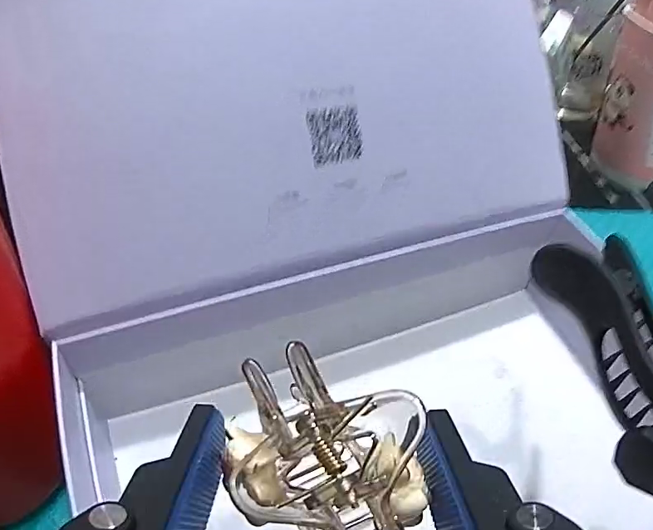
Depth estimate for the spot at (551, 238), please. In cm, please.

22.5 cm

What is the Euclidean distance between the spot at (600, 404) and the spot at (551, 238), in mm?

82 mm

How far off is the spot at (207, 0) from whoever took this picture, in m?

0.150 m

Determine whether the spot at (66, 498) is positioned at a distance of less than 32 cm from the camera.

yes

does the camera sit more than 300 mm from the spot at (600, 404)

no

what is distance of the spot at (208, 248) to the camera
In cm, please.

16.1 cm

